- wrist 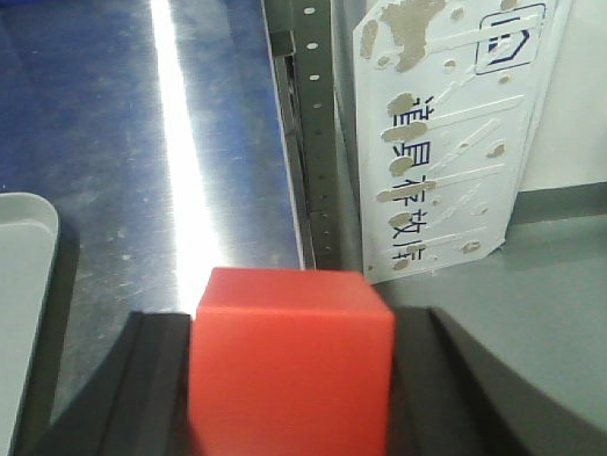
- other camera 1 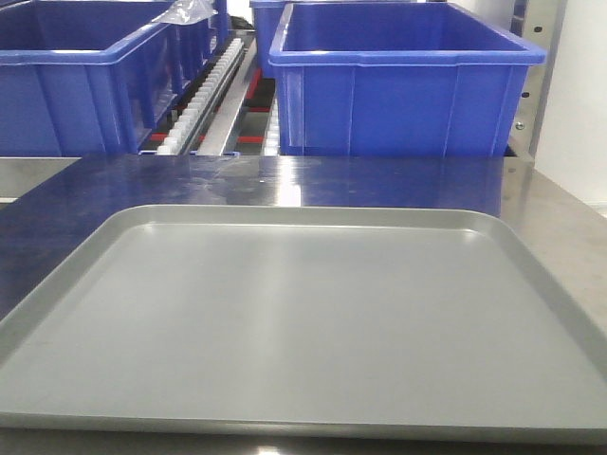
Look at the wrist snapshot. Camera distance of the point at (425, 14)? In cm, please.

77.1

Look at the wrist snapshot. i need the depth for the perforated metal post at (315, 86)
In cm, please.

78.8

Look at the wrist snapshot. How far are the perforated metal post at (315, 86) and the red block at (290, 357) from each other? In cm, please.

72.8

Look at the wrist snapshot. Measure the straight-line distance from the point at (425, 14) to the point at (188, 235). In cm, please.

57.9

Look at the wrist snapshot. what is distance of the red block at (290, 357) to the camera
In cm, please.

9.5

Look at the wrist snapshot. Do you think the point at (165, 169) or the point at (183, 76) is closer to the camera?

point at (165, 169)

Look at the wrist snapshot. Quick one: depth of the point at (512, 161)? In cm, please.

99.0

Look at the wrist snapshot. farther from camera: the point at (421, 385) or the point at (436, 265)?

point at (436, 265)

